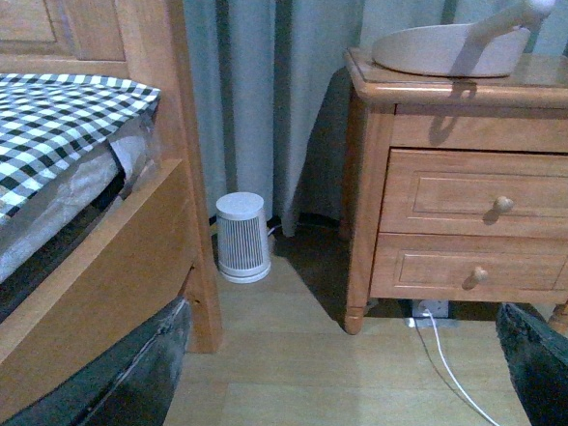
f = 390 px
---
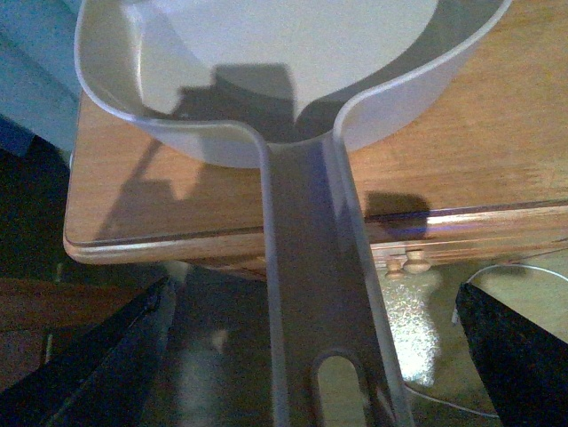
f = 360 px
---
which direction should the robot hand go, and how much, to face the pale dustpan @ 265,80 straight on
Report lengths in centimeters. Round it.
left by 2 centimeters, then up by 3 centimeters

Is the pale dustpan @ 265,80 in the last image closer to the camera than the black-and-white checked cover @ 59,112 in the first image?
yes

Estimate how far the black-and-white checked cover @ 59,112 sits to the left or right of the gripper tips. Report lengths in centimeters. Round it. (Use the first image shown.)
left by 25 centimeters

